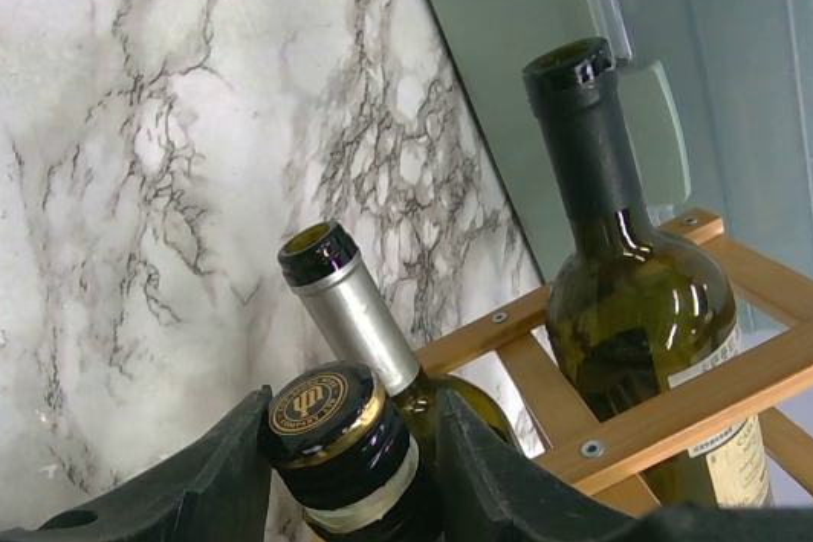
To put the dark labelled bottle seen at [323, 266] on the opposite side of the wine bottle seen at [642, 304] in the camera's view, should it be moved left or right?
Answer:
right
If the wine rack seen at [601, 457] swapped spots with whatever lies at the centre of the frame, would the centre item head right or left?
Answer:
right
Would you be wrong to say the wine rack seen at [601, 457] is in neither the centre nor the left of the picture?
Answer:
no
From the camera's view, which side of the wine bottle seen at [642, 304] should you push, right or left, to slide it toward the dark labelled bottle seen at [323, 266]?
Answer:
right
